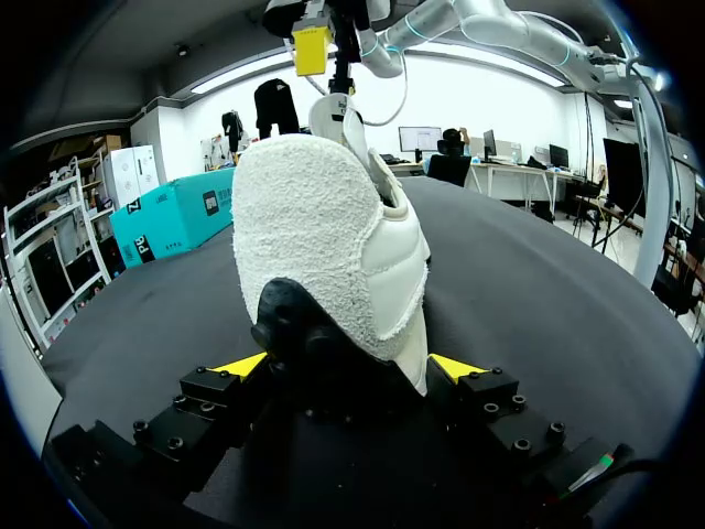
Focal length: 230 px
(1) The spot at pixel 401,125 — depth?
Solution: 105.7 in.
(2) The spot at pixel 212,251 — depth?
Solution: 14.5 in.
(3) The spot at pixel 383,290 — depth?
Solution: 3.1 in.
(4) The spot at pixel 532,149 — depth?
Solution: 105.7 in.
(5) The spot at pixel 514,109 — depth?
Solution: 94.3 in.
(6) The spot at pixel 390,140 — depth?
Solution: 109.8 in.
